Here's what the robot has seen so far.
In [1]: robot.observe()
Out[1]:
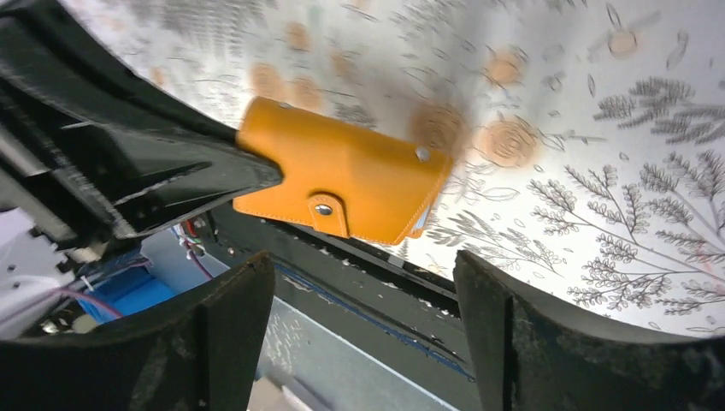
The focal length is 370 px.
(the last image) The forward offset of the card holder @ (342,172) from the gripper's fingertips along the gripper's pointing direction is 0.05 m.
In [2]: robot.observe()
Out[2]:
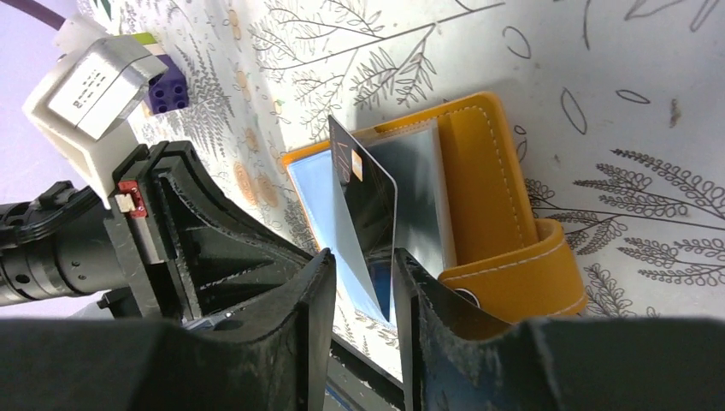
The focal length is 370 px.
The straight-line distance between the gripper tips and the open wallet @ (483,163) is 0.06 m.
